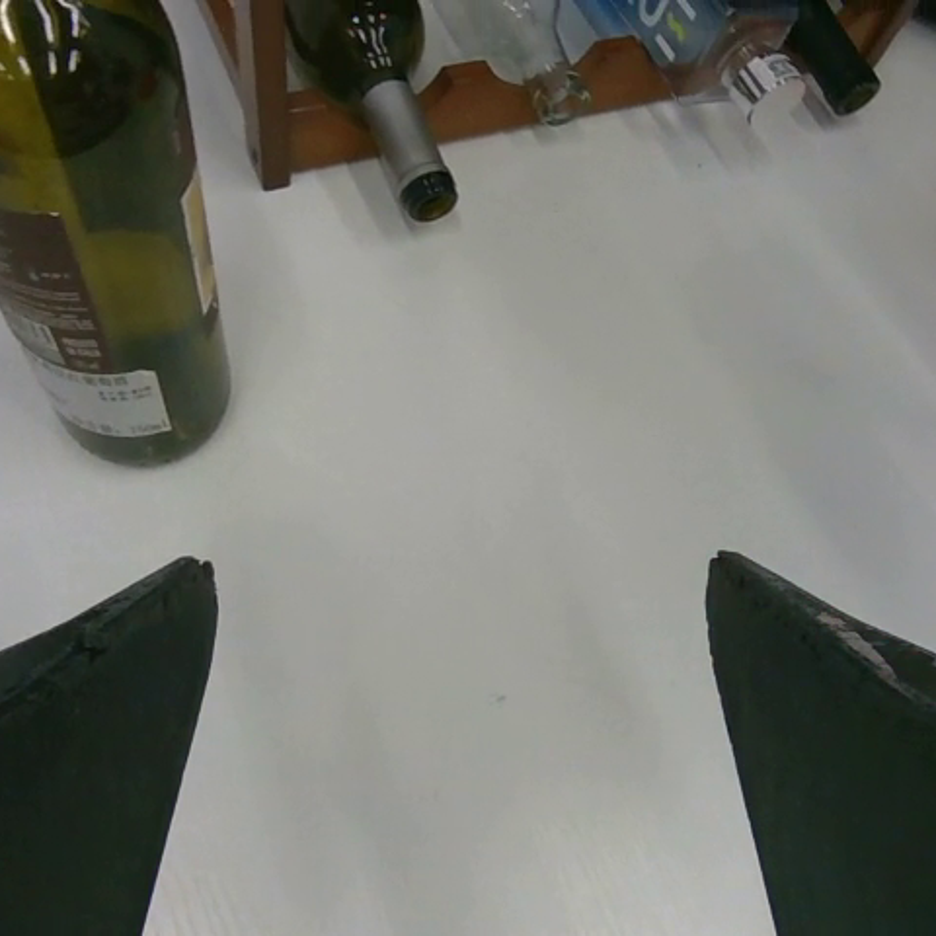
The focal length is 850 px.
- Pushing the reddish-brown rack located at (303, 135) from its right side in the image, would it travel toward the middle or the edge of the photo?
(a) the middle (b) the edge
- b
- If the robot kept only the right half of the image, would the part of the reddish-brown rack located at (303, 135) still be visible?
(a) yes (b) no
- b
